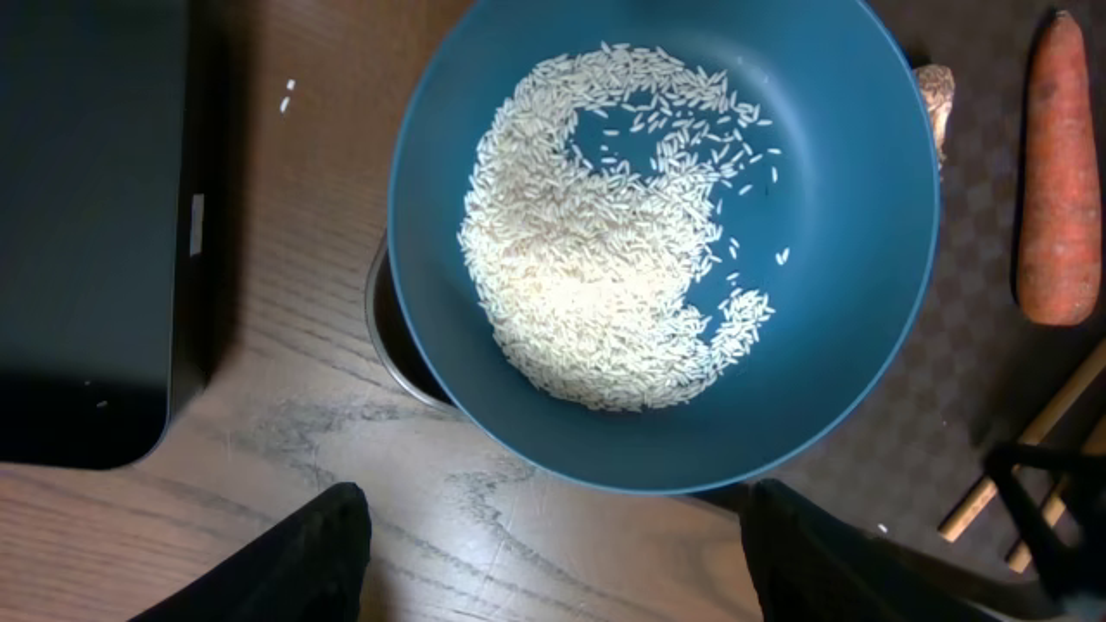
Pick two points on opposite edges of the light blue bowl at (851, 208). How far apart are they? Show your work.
Physical size ≈ 19.8 cm
Opposite edges: (389, 247), (934, 247)
Size in pixels = 934 - 389 = 545 px
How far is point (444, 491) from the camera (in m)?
0.263
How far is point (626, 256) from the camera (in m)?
0.240
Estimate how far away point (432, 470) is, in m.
0.261
